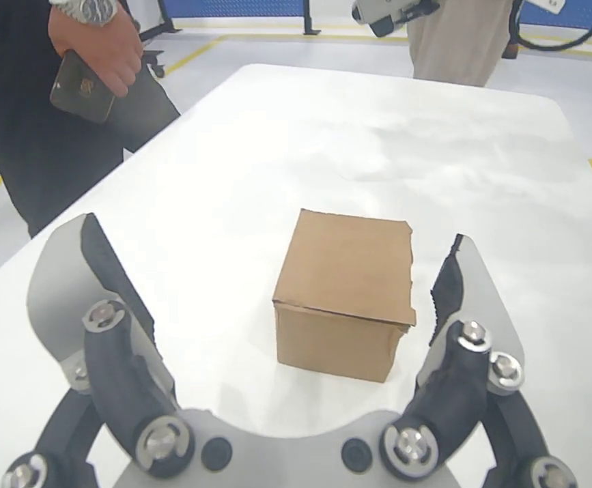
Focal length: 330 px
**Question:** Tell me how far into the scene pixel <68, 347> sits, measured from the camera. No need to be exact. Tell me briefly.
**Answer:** Along the camera's viewing axis, pixel <68, 347> is 3 in out.

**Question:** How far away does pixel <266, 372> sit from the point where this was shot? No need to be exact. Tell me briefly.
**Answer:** Pixel <266, 372> is at a depth of 9 in.

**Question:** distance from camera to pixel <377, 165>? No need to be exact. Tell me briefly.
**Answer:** Pixel <377, 165> appears at a camera distance of 16 in.

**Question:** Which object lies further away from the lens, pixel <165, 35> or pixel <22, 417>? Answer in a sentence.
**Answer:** In terms of distance to the camera, between pixel <165, 35> and pixel <22, 417> the larger belongs to pixel <165, 35>.

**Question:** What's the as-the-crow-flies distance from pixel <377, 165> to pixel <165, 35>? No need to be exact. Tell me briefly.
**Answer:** The 3D distance between pixel <377, 165> and pixel <165, 35> comes to 148 in.

